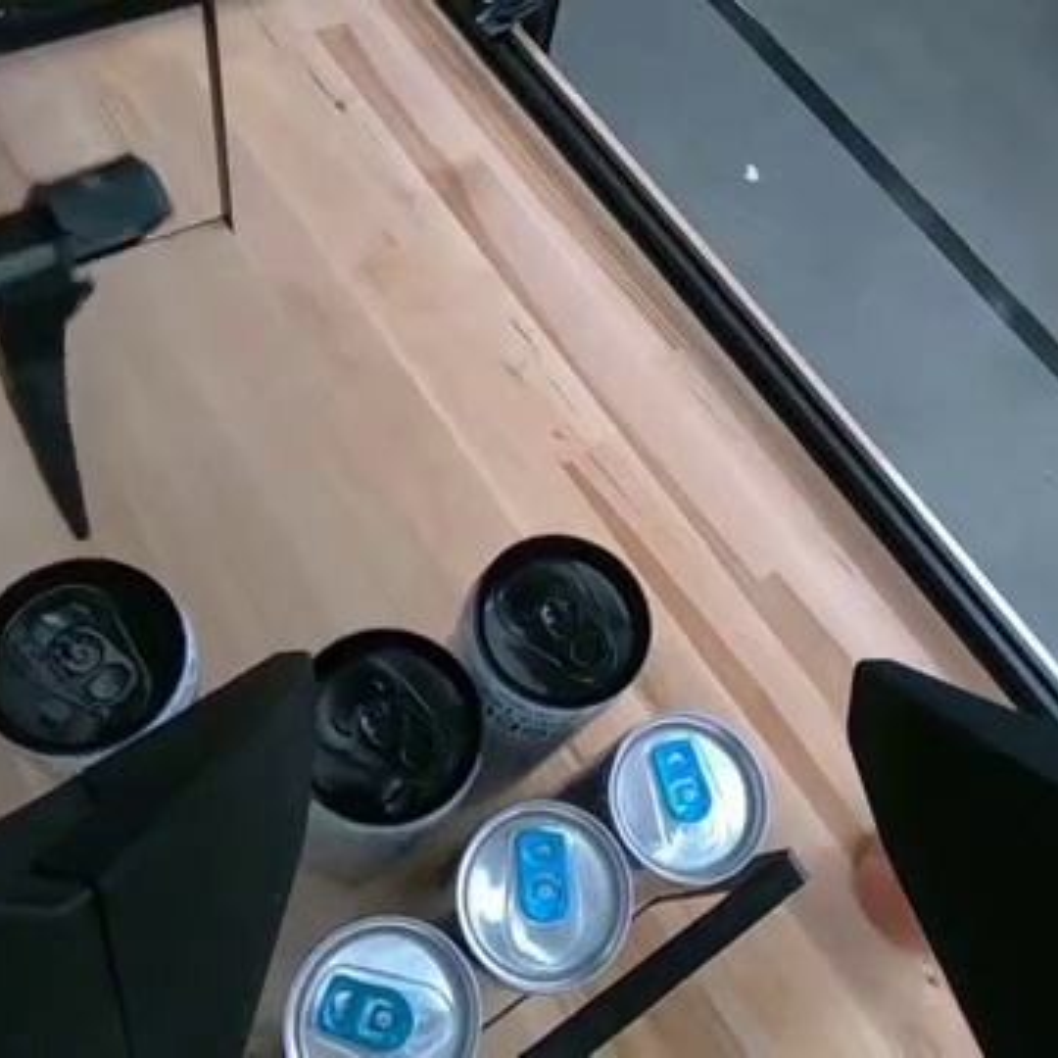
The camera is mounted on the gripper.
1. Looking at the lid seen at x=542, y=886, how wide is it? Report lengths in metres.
0.050 m
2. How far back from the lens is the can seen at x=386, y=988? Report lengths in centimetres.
25.3 cm
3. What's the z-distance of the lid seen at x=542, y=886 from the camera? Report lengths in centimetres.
27.0 cm
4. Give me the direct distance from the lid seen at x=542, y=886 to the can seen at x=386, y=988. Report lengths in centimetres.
5.0 cm
